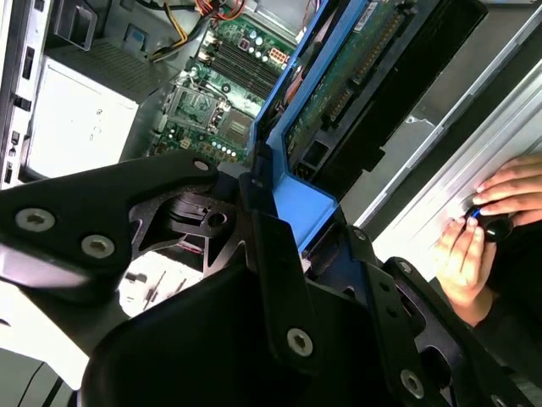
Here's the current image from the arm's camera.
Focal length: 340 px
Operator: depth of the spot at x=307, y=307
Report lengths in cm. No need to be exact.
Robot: around 7 cm
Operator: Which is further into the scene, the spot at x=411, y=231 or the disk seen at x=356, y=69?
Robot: the spot at x=411, y=231
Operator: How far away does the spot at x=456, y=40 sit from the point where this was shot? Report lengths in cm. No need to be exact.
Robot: around 11 cm
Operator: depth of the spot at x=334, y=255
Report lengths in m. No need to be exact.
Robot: around 0.13 m
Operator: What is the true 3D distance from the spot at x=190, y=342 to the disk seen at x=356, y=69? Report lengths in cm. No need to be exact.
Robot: around 10 cm
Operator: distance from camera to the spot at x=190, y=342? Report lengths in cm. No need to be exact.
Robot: around 6 cm
